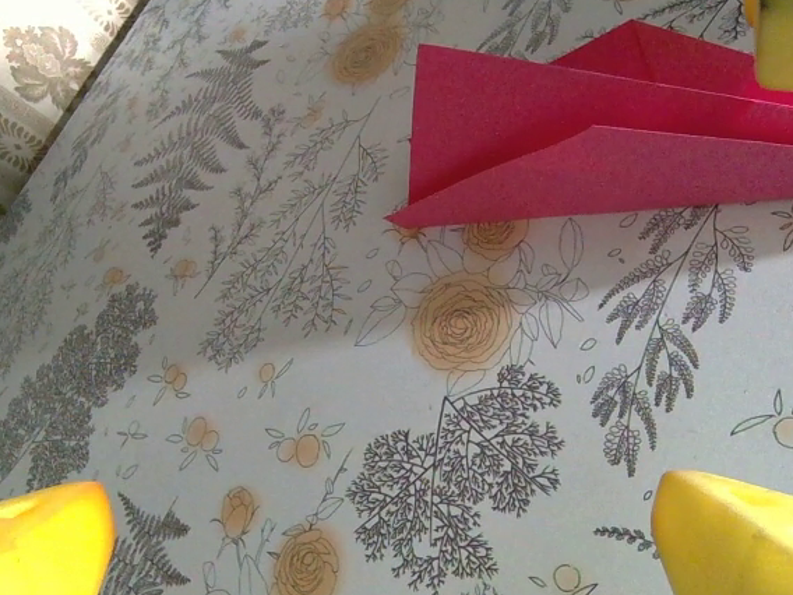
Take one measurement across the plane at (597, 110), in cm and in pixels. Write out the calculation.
Actual size ≈ 5.9 cm
Opposite edges: (592, 41), (605, 212)
Size in the image = sqrt((605 - 592)^2 + (212 - 41)^2) = 171 px
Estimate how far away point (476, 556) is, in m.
0.171
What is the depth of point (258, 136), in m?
0.310
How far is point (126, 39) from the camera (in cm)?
44.8
